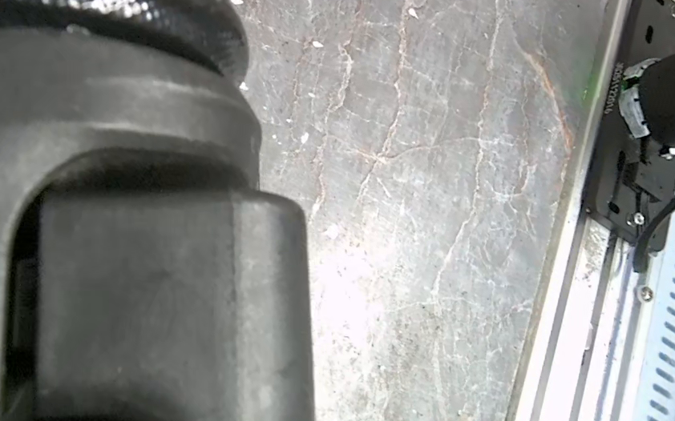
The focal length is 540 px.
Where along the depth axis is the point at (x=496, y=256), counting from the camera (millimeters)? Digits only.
383
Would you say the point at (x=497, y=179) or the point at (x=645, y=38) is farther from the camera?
point at (x=645, y=38)
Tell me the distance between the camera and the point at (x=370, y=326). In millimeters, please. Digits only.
329
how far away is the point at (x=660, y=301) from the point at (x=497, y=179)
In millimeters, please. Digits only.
158
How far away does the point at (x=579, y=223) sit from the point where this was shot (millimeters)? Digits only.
422
